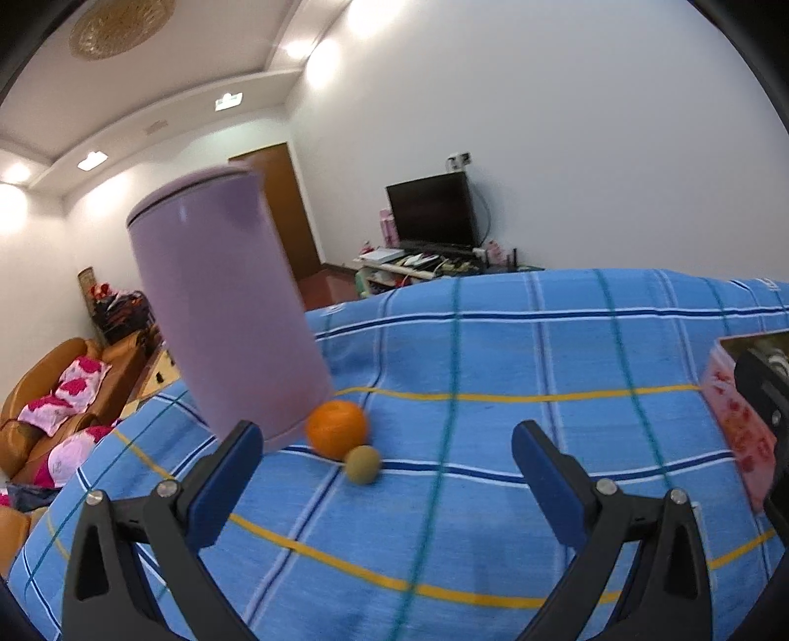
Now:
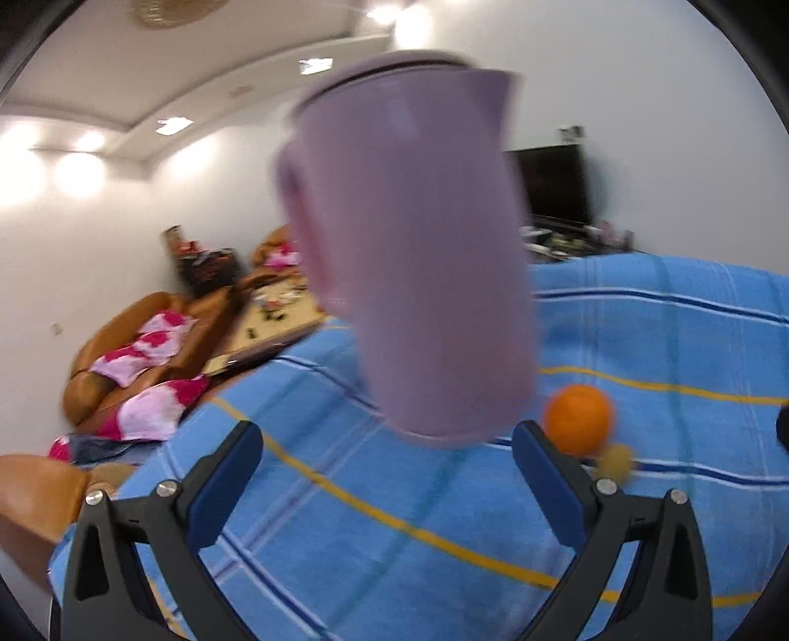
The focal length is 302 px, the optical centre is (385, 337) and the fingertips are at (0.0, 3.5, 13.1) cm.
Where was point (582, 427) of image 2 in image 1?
[332, 434]
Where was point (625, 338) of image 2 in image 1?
[409, 356]
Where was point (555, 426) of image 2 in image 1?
[311, 434]
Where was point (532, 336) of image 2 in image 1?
[317, 366]
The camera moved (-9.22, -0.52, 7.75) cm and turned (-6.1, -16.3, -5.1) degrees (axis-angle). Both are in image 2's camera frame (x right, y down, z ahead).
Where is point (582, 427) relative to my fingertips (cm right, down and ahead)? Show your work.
Same point in image 1: (332, 434)
Lens distortion: too large to triangulate
Depth ≈ 13.0 cm
Right of the camera ≈ 10.4 cm
Down from the camera ≈ 4.8 cm
Offset = (right, down, depth) - fingertips = (10.4, 4.8, 13.0) - (0.0, 3.5, 13.1) = (10.4, 1.3, -0.1) cm
Between the fingers? no
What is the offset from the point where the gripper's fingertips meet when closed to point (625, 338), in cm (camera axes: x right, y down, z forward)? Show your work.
Same point in image 1: (409, 356)
Lens distortion: too large to triangulate
Depth ≈ 18.6 cm
Right of the camera ≈ 19.2 cm
Down from the camera ≈ 0.0 cm
Offset = (right, down, depth) - fingertips = (19.2, 0.0, 18.6) - (0.0, 3.5, 13.1) = (19.2, -3.5, 5.5) cm
Between the fingers? no
